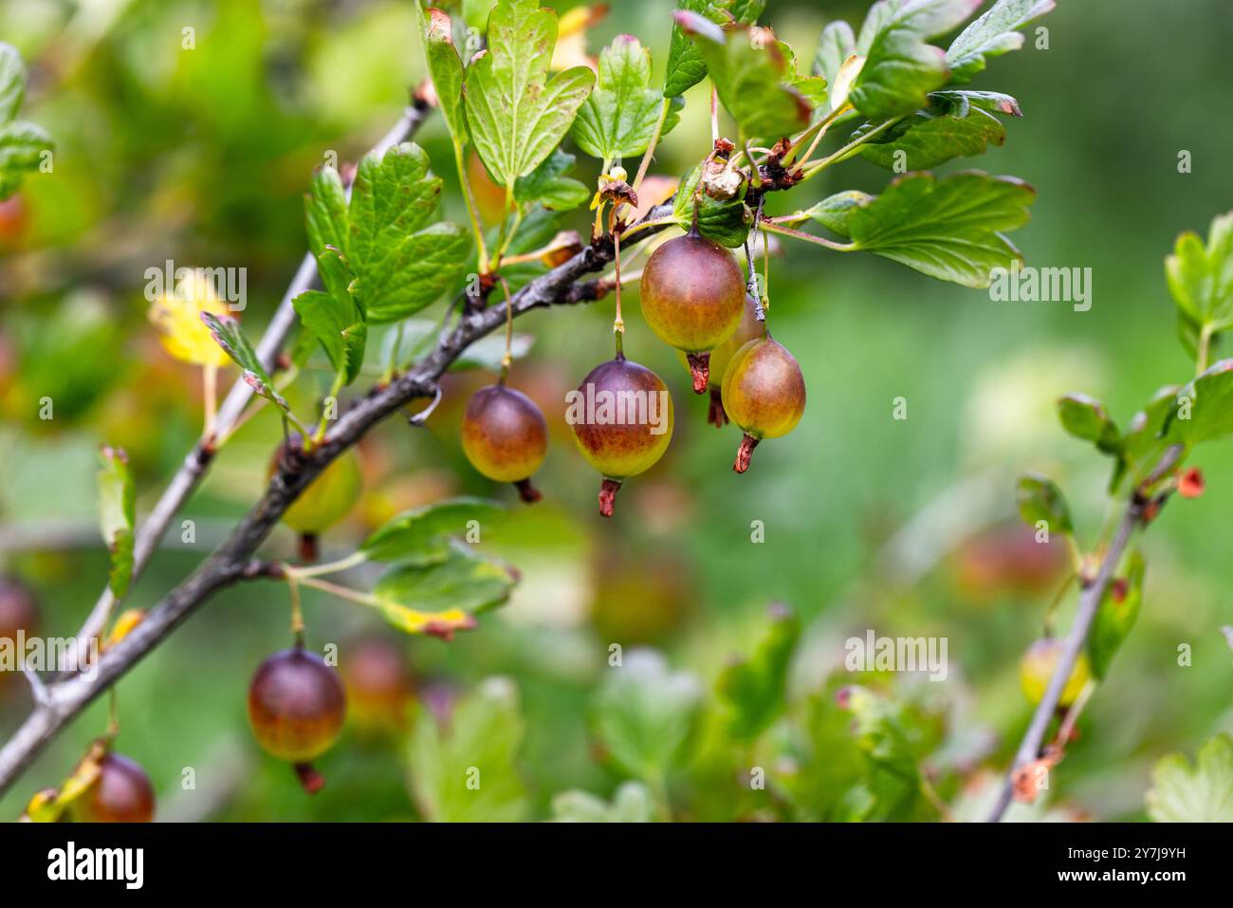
### Along whichever side is longest, how long is the berry stem at (x=652, y=144)?
0.015 m

### What's the end-to-end length of the ripe gooseberry at (x=693, y=299)?
[1] 0.023 m [2] 0.012 m [3] 0.044 m
1

### Estimate the real-world distance between the green leaf at (x=937, y=225) and the ripe gooseberry at (x=693, y=299).
[1] 0.099 m [2] 0.038 m [3] 0.061 m
2

### What's the grasp width for the ripe gooseberry at (x=693, y=299)?
0.014 m

### Teleop here, how wide is the berry stem at (x=652, y=144) so I can set the jaws?
0.001 m

### Does the yellowing leaf at (x=189, y=321) measure wider than 0.04 m across?
[1] Yes [2] No
2

### I'd like to know the width of the thin twig at (x=225, y=412).
0.004 m

